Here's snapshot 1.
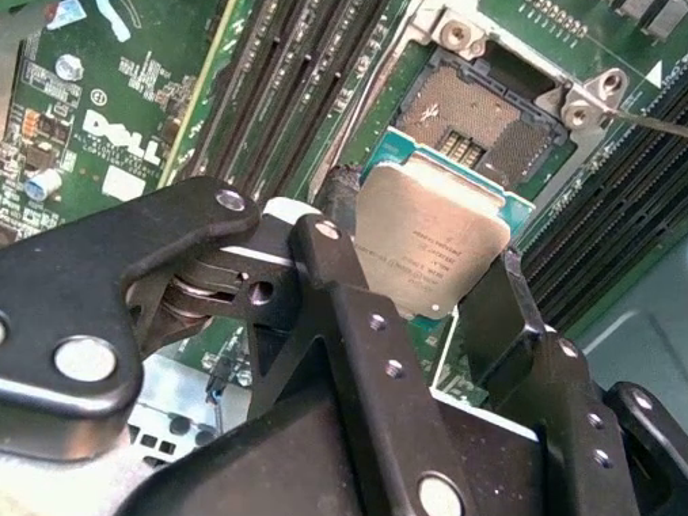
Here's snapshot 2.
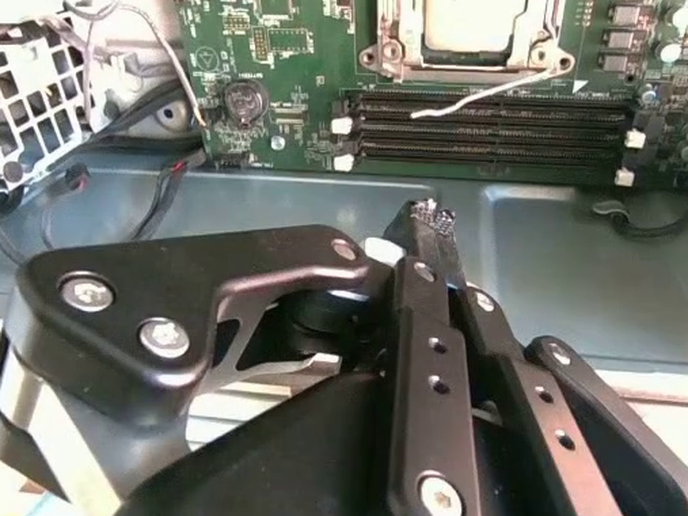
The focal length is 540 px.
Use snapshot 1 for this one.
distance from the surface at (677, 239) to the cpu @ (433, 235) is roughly 110 mm
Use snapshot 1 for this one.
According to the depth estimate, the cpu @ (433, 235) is 143 mm from the camera.
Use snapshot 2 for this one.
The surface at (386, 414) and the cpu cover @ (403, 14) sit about 217 mm from each other.
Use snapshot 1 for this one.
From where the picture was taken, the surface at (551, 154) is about 177 mm away.
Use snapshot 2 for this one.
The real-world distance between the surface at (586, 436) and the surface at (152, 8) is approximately 293 mm.
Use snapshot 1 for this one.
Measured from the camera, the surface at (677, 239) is 191 mm away.
